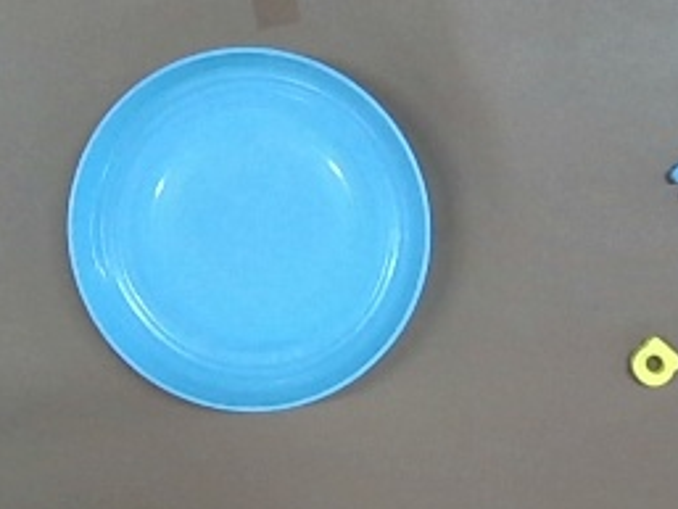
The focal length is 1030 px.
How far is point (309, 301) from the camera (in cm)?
58.2
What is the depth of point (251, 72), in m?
0.554
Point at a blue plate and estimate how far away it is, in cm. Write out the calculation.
Position in the image: (251, 201)
Endpoints: (249, 48), (249, 410)
Apparent span = 410 - 48 = 362 px
True span ≈ 19.7 cm
Depth = focal length · true span / apparent span = 1030 · 19.7 / 362 = 56.1 cm
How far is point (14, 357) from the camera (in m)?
0.594
